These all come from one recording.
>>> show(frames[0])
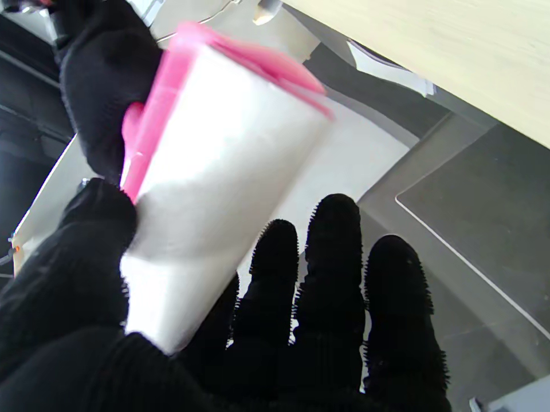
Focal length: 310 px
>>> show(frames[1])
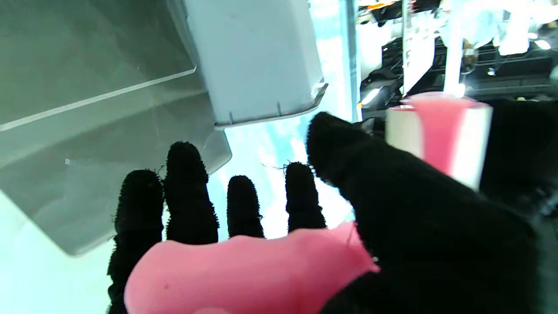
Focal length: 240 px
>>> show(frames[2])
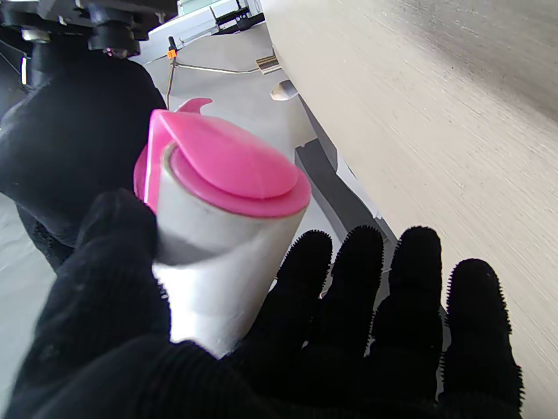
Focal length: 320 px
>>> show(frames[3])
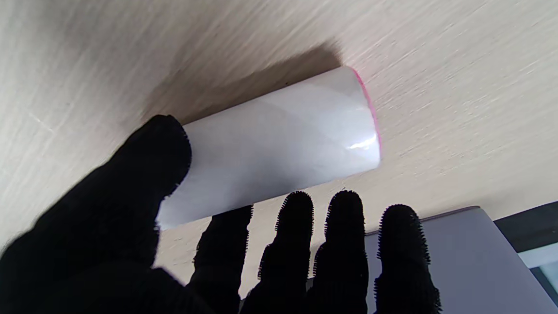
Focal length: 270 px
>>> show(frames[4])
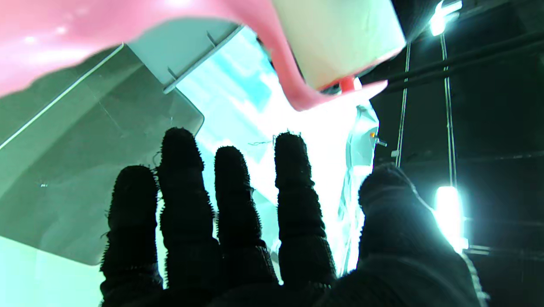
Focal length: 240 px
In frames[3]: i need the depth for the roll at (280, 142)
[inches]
3.8 inches.
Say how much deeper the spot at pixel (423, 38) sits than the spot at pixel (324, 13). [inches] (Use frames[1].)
57.1 inches.
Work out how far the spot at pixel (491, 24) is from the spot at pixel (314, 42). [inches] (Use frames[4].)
153.1 inches.
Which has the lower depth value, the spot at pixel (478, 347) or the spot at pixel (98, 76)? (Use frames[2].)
The spot at pixel (478, 347).
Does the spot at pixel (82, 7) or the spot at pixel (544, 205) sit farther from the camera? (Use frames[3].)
The spot at pixel (544, 205).
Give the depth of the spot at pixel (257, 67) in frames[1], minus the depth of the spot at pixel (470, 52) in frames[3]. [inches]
8.8 inches.
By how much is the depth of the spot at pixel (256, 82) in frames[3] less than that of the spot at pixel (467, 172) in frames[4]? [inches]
87.3 inches.
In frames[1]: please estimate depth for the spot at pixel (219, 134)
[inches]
21.9 inches.
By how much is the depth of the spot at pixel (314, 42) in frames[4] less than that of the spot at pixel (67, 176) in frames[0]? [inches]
35.7 inches.
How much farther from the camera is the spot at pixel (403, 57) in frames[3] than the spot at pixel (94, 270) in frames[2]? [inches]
2.1 inches.
